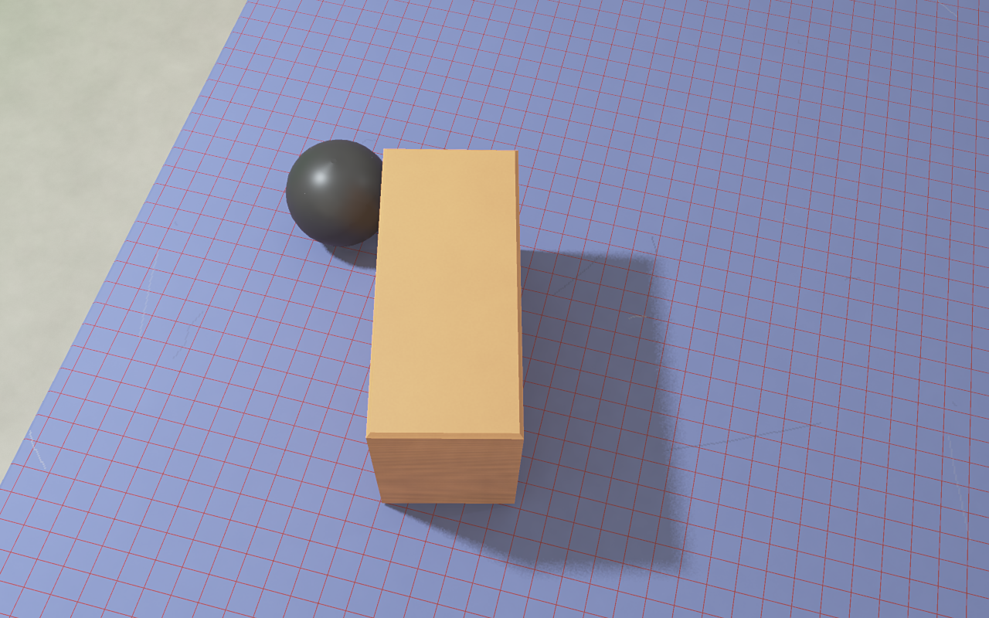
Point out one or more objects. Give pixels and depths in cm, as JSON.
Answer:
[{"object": "ball", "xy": [336, 192], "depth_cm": 38.6}]

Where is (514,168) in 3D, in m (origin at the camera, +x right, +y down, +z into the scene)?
(0.007, -0.051, 0.357)

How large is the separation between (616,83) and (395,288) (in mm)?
193

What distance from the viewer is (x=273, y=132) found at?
44.9cm

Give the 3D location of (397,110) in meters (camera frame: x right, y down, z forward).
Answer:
(-0.045, -0.092, 0.457)

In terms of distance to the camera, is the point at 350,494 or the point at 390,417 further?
the point at 350,494

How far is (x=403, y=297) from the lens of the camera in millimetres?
330

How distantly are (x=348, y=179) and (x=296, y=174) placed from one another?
22 mm

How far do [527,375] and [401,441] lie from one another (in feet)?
0.314

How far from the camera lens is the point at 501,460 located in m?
0.326

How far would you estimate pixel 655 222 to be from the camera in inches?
16.98

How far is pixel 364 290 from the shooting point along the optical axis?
0.411 m

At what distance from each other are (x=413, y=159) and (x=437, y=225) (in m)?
0.030

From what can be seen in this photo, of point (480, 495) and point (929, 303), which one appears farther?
point (929, 303)

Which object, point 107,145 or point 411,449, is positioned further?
point 107,145

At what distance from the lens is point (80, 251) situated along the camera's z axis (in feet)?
3.814

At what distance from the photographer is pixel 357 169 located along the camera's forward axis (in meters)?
0.389

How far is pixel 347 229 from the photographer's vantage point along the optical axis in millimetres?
394
